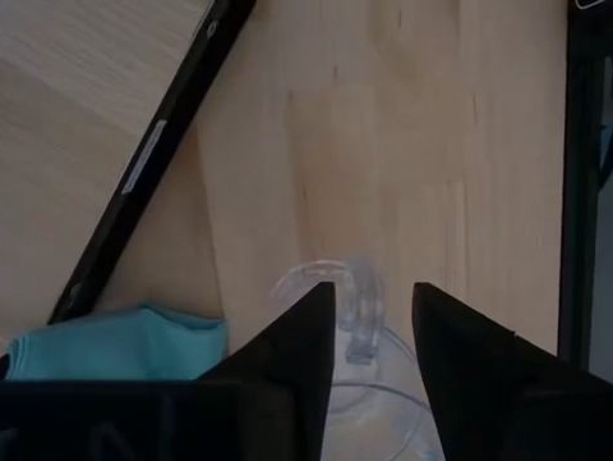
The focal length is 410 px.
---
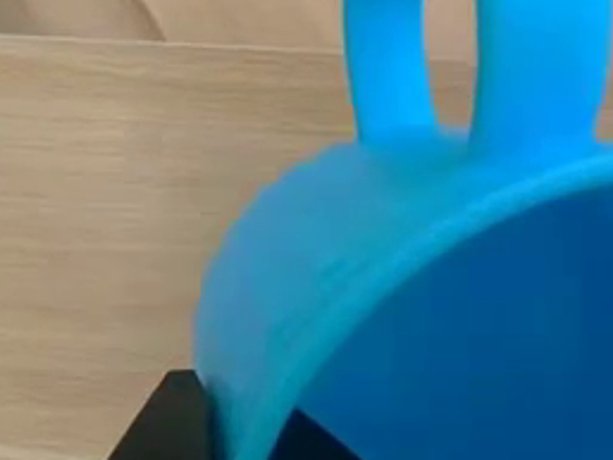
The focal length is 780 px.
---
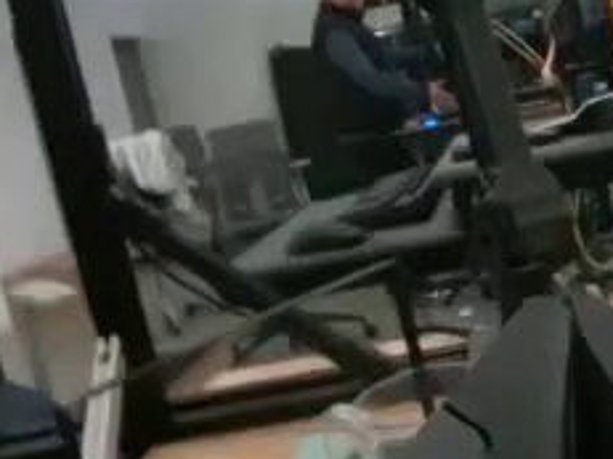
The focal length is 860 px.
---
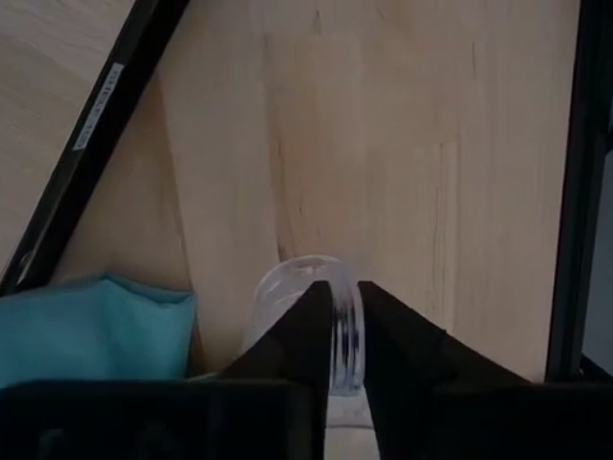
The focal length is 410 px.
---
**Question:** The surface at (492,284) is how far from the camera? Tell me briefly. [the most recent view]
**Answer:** 227 mm or so.

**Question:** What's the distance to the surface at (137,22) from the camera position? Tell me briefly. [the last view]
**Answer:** About 144 mm.

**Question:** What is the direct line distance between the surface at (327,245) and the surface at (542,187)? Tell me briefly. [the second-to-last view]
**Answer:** Best guess: 541 mm.

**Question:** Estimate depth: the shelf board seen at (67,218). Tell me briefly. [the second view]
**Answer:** It's 198 mm away.

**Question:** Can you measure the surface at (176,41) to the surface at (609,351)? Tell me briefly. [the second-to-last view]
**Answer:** 5008 mm or so.

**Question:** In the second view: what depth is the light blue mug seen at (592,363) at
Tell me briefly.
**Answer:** The camera is 136 mm from the light blue mug seen at (592,363).

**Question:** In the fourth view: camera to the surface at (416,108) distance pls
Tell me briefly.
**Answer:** Looks like 199 mm.

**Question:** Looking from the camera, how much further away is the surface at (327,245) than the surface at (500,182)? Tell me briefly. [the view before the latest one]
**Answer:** It's 521 mm deeper.

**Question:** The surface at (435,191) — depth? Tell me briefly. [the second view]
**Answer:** About 84 mm.

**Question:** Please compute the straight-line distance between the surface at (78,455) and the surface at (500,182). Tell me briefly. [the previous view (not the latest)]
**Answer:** Somewhere around 410 mm.

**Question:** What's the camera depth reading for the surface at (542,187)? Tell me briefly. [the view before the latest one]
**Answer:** That's 734 mm.

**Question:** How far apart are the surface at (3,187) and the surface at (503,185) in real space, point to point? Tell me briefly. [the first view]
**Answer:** ~239 mm

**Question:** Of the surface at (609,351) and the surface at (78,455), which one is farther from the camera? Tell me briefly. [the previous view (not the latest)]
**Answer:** That's the surface at (78,455).

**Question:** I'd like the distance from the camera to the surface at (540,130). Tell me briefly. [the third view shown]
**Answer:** Roughly 1267 mm.

